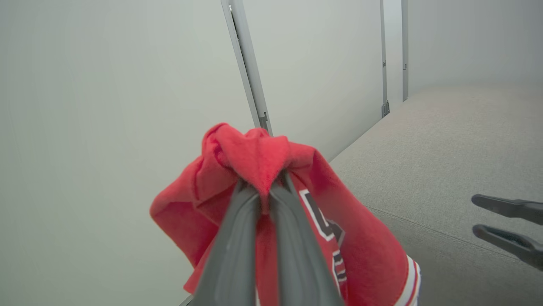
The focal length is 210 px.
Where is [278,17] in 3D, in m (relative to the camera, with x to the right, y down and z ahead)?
(0.026, -0.465, 0.741)

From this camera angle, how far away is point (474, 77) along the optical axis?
1.052 meters

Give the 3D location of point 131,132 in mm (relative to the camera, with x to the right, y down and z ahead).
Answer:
(-331, -33, 484)

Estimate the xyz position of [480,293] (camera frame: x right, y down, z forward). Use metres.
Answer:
(0.335, 0.237, 0.308)

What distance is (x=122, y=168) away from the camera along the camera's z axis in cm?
47.9

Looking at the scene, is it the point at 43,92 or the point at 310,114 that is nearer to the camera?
the point at 43,92

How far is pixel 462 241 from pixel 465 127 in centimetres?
40.9

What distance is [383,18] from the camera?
1320 mm

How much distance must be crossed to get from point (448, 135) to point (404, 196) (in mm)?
295

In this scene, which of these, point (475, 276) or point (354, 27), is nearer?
point (475, 276)

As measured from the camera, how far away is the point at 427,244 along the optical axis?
36.3 cm

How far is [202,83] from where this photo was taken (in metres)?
0.587

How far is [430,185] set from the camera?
425mm

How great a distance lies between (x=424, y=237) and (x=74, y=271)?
73.1cm

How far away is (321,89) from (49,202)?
984mm

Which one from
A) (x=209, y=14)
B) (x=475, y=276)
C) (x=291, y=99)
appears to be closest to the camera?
(x=475, y=276)

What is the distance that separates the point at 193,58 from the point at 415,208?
0.631 meters

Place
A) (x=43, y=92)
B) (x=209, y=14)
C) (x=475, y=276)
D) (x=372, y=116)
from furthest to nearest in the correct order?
(x=372, y=116) → (x=209, y=14) → (x=43, y=92) → (x=475, y=276)

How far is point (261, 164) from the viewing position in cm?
8.7

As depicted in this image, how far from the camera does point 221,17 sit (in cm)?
59.5

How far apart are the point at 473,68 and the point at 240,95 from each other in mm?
1235

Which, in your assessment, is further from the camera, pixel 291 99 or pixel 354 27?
pixel 354 27

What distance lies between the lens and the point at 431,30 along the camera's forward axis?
1126 mm
